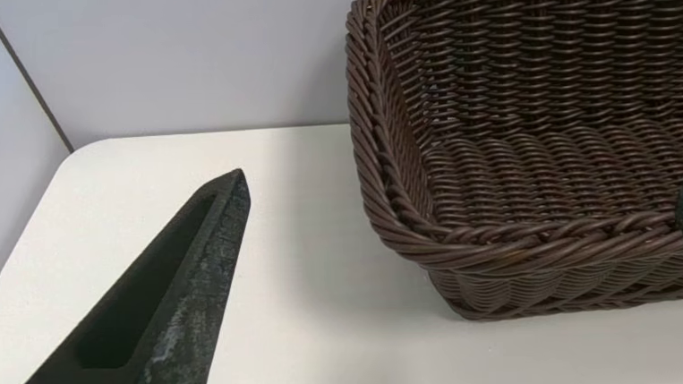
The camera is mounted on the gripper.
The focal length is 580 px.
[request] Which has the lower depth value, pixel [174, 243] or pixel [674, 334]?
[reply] pixel [174, 243]
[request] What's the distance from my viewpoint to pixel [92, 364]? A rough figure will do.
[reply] 8cm
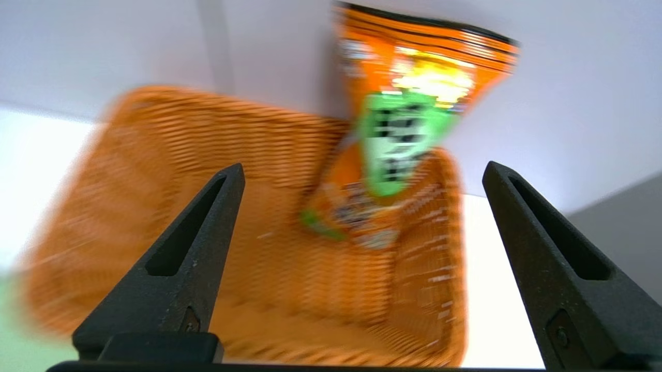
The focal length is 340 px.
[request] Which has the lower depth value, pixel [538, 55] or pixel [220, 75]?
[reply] pixel [538, 55]
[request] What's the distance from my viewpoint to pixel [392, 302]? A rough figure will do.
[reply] 32cm
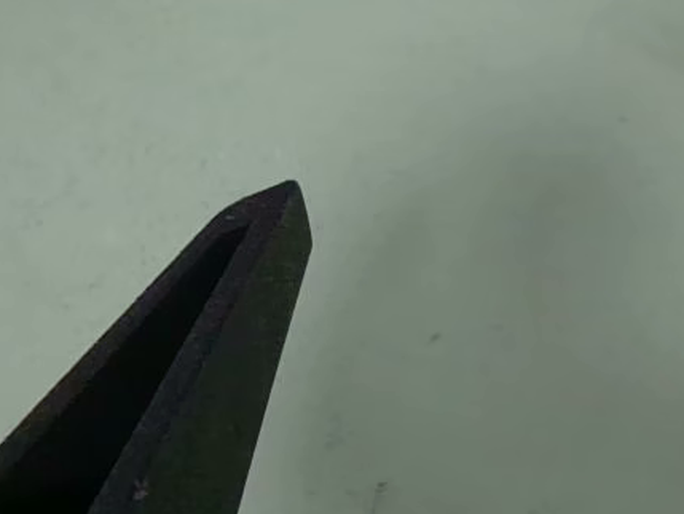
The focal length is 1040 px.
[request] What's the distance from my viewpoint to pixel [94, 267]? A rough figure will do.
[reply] 24cm
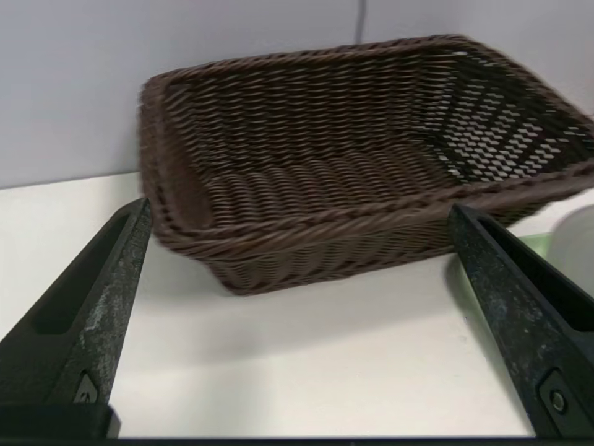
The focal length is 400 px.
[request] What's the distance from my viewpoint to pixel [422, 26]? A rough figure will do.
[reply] 36cm
